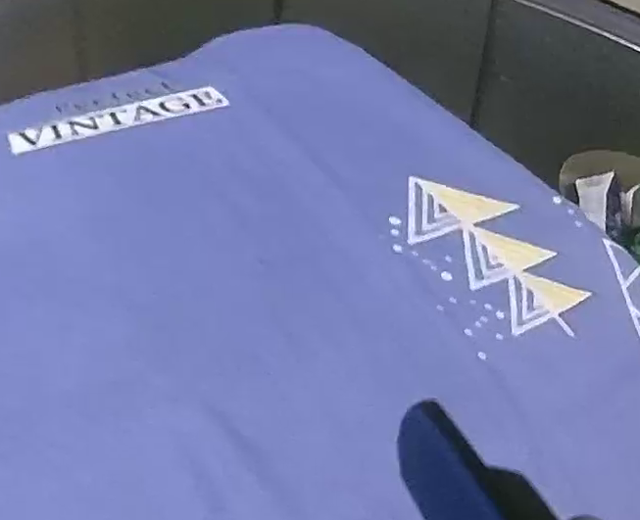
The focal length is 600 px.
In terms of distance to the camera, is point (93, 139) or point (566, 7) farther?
point (566, 7)

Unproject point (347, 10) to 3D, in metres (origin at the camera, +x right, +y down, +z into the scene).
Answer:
(0.057, -0.372, 0.863)

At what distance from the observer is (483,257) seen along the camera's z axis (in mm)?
353

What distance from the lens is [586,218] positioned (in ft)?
1.25

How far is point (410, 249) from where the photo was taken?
351 millimetres

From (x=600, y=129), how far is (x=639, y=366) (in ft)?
1.51

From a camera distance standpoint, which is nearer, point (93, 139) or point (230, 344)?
point (230, 344)

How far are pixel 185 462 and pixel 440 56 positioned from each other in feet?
2.30

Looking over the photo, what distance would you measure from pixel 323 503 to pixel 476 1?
2.222 feet

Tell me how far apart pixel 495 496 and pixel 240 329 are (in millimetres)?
215

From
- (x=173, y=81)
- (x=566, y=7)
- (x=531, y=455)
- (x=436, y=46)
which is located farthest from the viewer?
(x=436, y=46)

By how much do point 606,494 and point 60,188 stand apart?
357 millimetres

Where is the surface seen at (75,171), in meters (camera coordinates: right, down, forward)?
(-0.160, -0.059, 0.373)

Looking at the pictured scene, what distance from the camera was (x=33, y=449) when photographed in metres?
0.22

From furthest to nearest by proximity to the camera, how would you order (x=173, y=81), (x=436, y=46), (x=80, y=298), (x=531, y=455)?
(x=436, y=46) → (x=173, y=81) → (x=80, y=298) → (x=531, y=455)

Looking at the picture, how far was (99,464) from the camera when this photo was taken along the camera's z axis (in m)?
0.23

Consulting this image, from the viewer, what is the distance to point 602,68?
2.109ft

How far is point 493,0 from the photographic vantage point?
2.301 feet

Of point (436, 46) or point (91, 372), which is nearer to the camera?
point (91, 372)

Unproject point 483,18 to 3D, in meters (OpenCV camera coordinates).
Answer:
(0.227, -0.303, 0.723)

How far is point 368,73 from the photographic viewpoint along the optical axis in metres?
0.51

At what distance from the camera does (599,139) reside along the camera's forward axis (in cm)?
68.5
